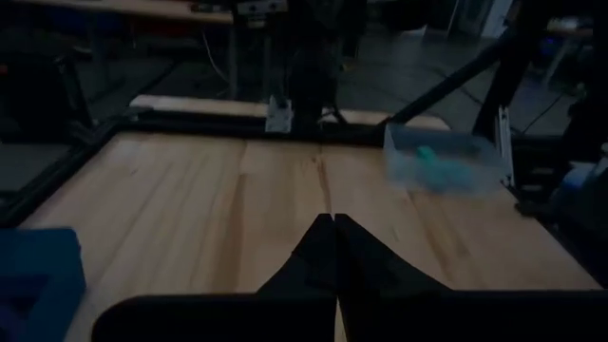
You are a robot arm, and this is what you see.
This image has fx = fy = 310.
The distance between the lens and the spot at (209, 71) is 11 feet.
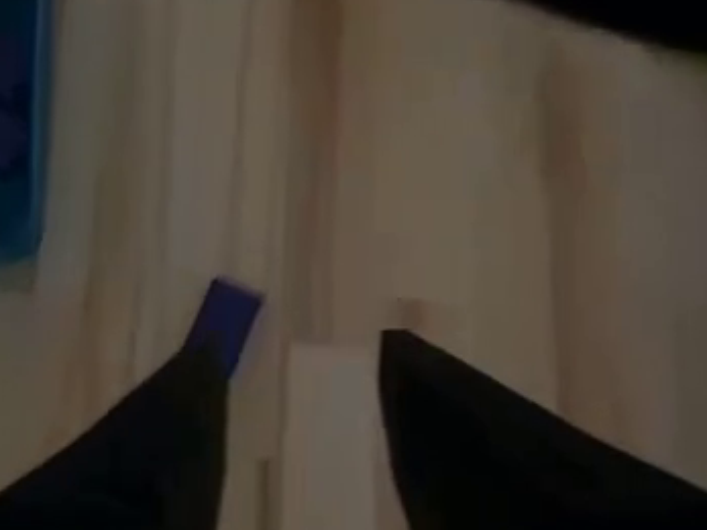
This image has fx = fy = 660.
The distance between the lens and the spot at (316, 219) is 1 foot.
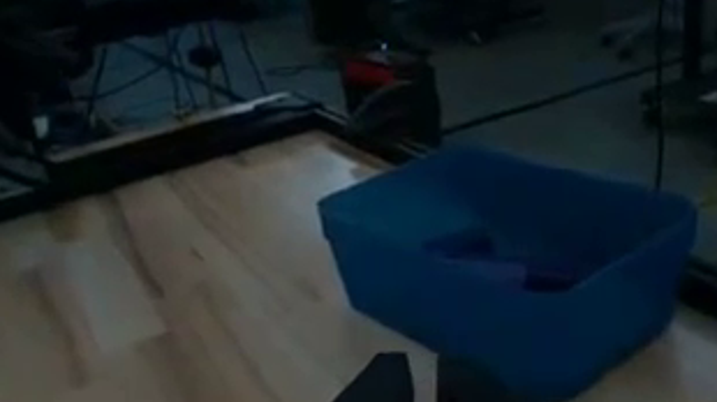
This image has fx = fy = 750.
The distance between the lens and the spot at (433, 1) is 17 feet.
